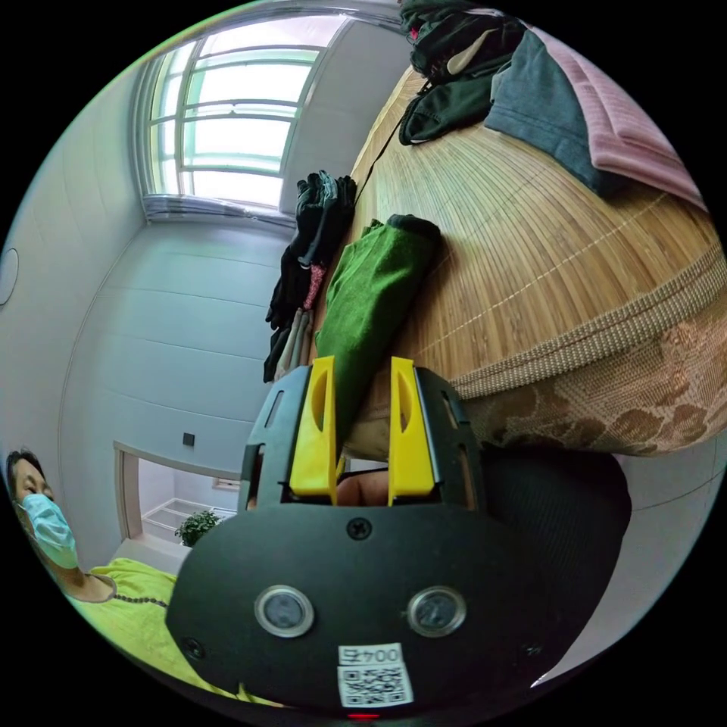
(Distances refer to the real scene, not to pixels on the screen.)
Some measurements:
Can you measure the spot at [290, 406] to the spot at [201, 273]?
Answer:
That's roughly 273.1 centimeters.
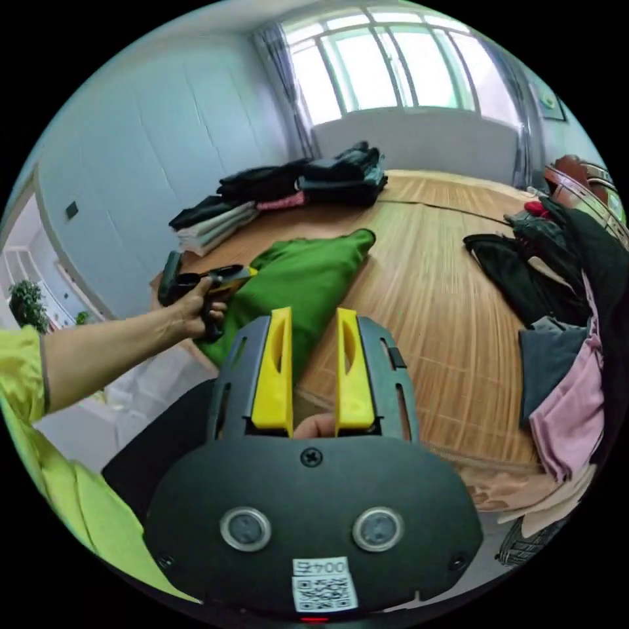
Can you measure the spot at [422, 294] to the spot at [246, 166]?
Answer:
That's roughly 224.6 centimeters.
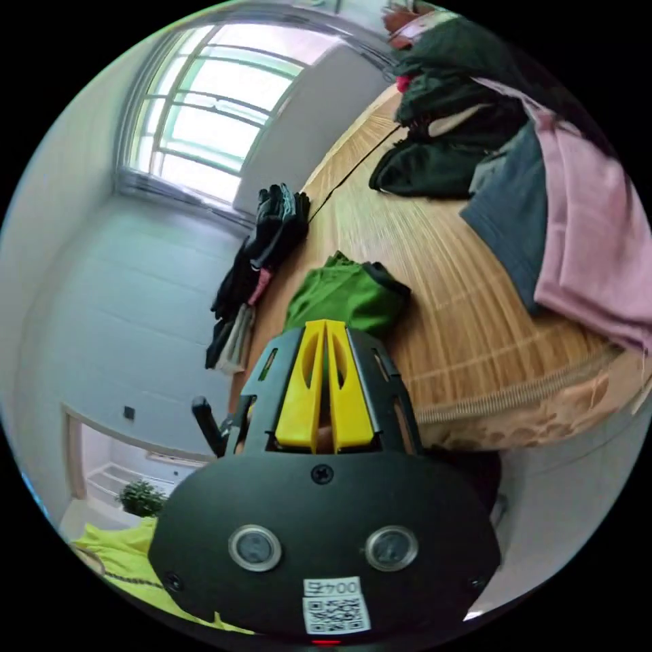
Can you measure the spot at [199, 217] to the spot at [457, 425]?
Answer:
That's roughly 325.8 centimeters.
